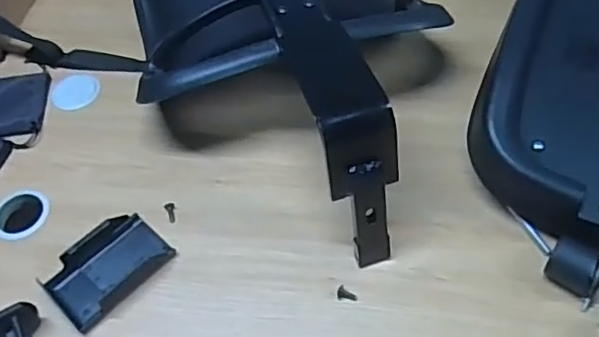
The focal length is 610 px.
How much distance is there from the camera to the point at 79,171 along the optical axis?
0.810 metres

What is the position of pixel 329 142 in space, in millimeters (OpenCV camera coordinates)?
(30, -26, 604)

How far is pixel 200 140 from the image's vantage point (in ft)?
2.703

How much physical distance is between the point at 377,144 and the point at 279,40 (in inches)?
7.18

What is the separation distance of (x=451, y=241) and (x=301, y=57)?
0.273 m

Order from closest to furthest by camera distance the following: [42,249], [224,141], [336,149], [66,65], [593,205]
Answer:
[336,149] → [593,205] → [42,249] → [224,141] → [66,65]

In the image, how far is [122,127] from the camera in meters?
0.846

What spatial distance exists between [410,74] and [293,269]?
355mm

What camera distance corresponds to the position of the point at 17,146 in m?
0.832

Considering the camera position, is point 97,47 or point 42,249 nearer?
point 42,249

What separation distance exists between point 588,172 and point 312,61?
1.102ft

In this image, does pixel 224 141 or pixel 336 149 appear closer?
pixel 336 149

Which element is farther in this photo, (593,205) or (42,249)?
(42,249)

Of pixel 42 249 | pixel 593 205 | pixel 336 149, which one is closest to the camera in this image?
pixel 336 149

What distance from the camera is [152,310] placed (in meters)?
0.692

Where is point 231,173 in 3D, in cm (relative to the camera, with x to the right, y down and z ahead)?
(-8.6, 0.6, 78.9)

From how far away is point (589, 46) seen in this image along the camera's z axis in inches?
30.19

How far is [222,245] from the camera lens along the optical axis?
73.1 cm

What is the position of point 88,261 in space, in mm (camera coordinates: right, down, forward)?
(-240, 105, 717)

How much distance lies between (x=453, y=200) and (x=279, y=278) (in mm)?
229

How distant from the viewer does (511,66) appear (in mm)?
738

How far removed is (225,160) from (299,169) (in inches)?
3.94

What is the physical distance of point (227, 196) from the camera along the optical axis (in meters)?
0.769
